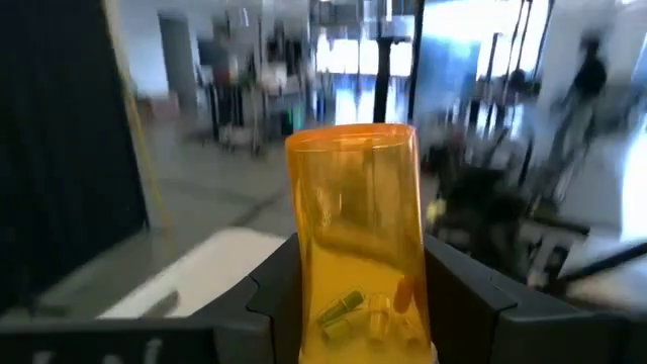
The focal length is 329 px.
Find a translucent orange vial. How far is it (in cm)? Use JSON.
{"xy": [360, 242], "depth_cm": 8.2}
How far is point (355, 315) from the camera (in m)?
0.081
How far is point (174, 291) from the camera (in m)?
0.366
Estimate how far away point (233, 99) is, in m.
4.120
